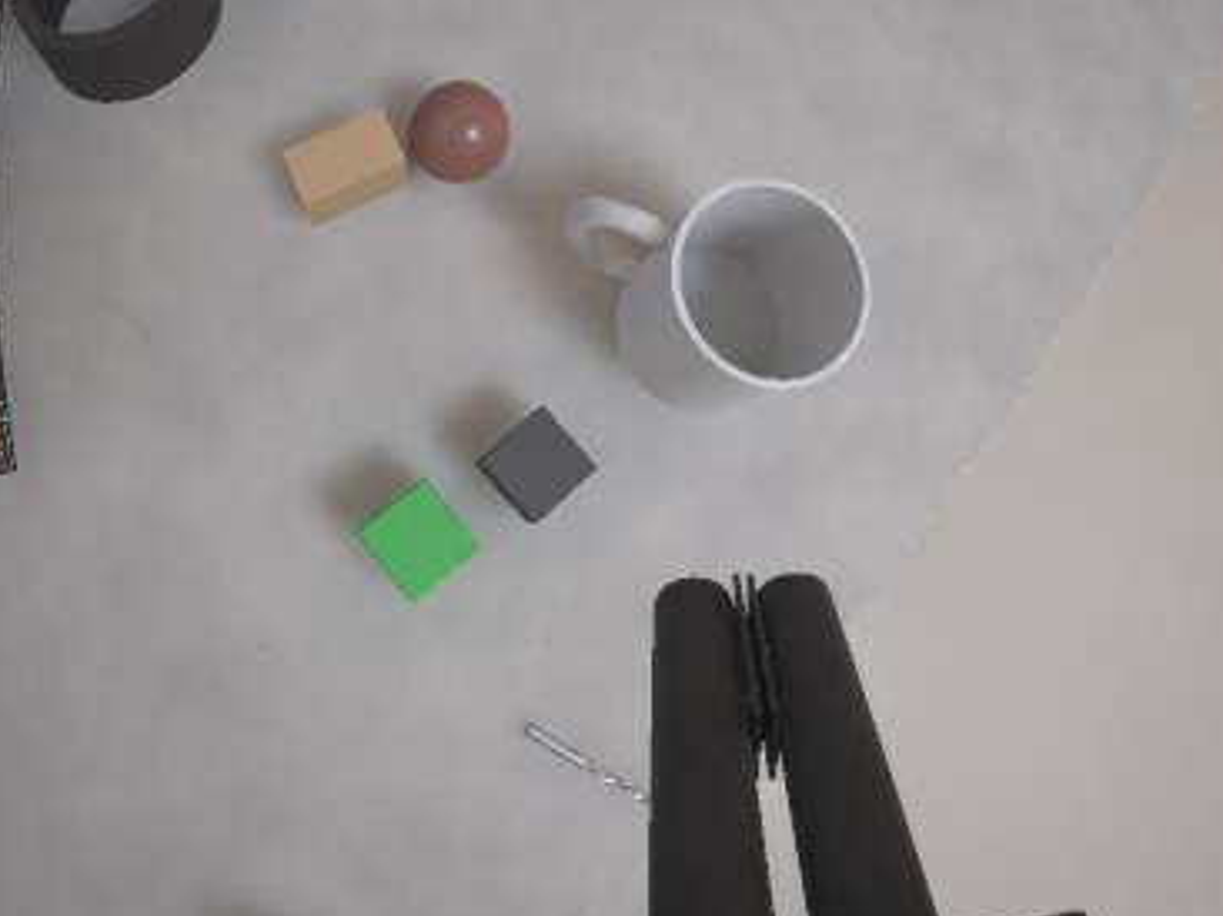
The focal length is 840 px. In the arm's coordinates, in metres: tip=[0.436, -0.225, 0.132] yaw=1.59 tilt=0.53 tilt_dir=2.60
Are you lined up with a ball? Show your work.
Ball: pixel (459, 132)
Where the gripper would land: (549, 547)
Error right in the picture ≈ -0.041 m
Error up in the picture ≈ 0.158 m
Picture right, in the arm's axes = (cos(yaw), sin(yaw)) = (cos(1.59), sin(1.59)) = (-0.019, 1.000)
Picture up, in the arm's axes = (-sin(yaw), cos(yaw)) = (-1.000, -0.019)
Move = error right × picture right + error up × picture up = -0.041 × (-0.019, 1.000) + 0.158 × (-1.000, -0.019) = (-0.157, -0.044) m
Target = tip + move = (0.436, -0.225) + (-0.157, -0.044) = (0.279, -0.269) m
Length of the move = √((-0.157)² + (-0.044)²) = 0.163 m
Lined up (within 0.02 m)? 0.163 ≥ 0.02, so no
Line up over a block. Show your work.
Block: pixel (536, 466)
Where the gripper would land: (549, 547)
Error right in the picture ≈ -0.008 m
Error up in the picture ≈ 0.032 m
Picture right, in the arm's axes = (cos(yaw), sin(yaw)) = (cos(1.59), sin(1.59)) = (-0.019, 1.000)
Picture up, in the arm's axes = (-sin(yaw), cos(yaw)) = (-1.000, -0.019)
Move = error right × picture right + error up × picture up = -0.008 × (-0.019, 1.000) + 0.032 × (-1.000, -0.019) = (-0.032, -0.009) m
Target = tip + move = (0.436, -0.225) + (-0.032, -0.009) = (0.404, -0.234) m
Length of the move = √((-0.032)² + (-0.009)²) = 0.033 m
Lined up before the move (within 0.02 m)? 0.033 ≥ 0.02, so no
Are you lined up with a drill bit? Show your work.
Drill bit: pixel (583, 760)
Where the gripper would land: (549, 547)
Error right in the picture ≈ 0.009 m
Error up in the picture ≈ -0.088 m
Picture right, in the arm's axes = (cos(yaw), sin(yaw)) = (cos(1.59), sin(1.59)) = (-0.019, 1.000)
Picture up, in the arm's axes = (-sin(yaw), cos(yaw)) = (-1.000, -0.019)
Move = error right × picture right + error up × picture up = 0.009 × (-0.019, 1.000) + (-0.088) × (-1.000, -0.019) = (0.088, 0.011) m
Target = tip + move = (0.436, -0.225) + (0.088, 0.011) = (0.524, -0.214) m
Length of the move = √(0.088² + 0.011²) = 0.089 m
Lined up (within 0.02 m)? 0.089 ≥ 0.02, so no
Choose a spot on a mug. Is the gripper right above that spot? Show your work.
Mug: pixel (740, 292)
Where the gripper would land: (549, 547)
Error right in the picture ≈ 0.085 m
Error up in the picture ≈ 0.108 m
Picture right, in the arm's axes = (cos(yaw), sin(yaw)) = (cos(1.59), sin(1.59)) = (-0.019, 1.000)
Picture up, in the arm's axes = (-sin(yaw), cos(yaw)) = (-1.000, -0.019)
Move = error right × picture right + error up × picture up = 0.085 × (-0.019, 1.000) + 0.108 × (-1.000, -0.019) = (-0.110, 0.083) m
Target = tip + move = (0.436, -0.225) + (-0.110, 0.083) = (0.326, -0.142) m
Length of the move = √((-0.110)² + 0.083²) = 0.138 m
Lined up (within 0.02 m)? 0.138 ≥ 0.02, so no
